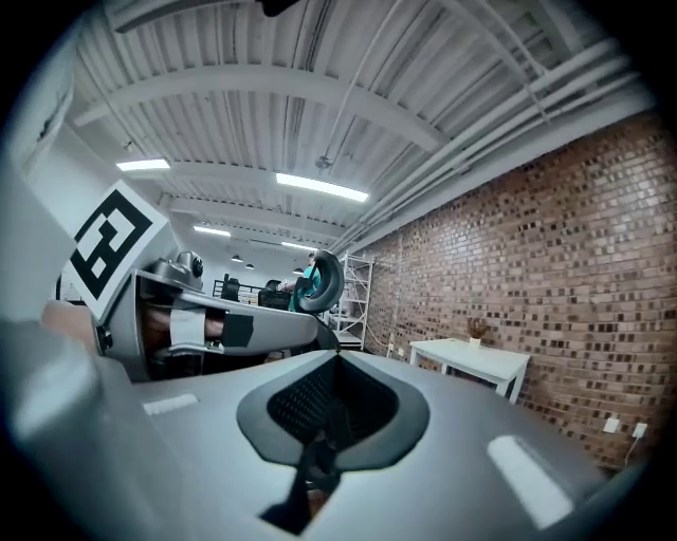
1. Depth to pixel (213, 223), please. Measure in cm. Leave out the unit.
443.4
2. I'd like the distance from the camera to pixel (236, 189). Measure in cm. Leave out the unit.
301.4
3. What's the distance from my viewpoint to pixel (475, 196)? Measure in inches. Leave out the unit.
53.7
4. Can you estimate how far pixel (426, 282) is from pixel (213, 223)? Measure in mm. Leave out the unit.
6236
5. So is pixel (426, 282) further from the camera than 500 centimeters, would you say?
Nope.
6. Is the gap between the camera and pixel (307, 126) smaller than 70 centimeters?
Nope.
